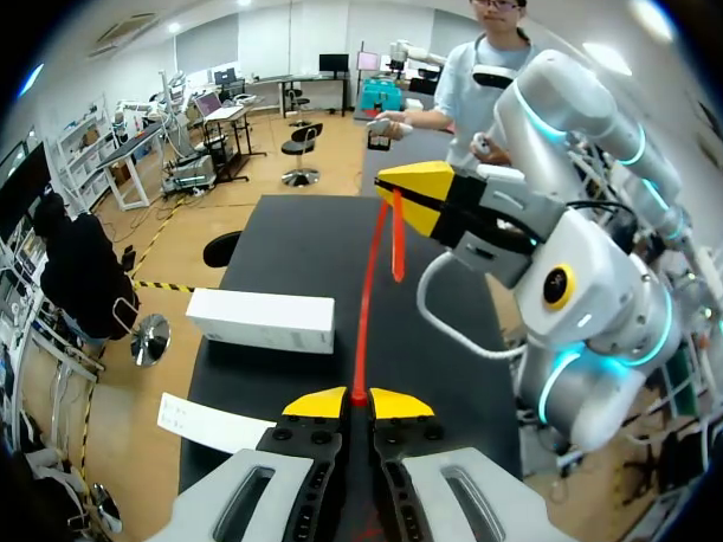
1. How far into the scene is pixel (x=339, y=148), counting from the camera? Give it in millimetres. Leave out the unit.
2884
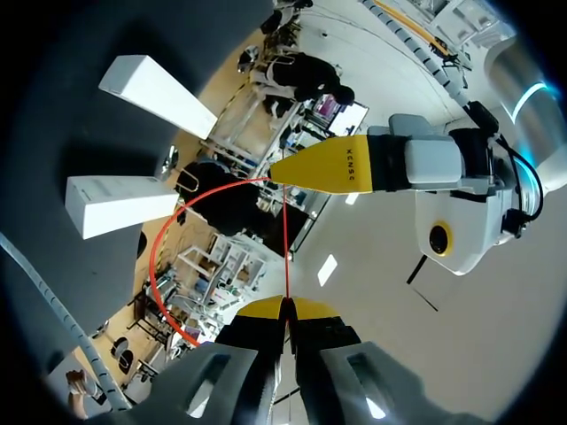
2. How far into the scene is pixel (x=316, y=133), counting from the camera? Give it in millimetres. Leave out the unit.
3075
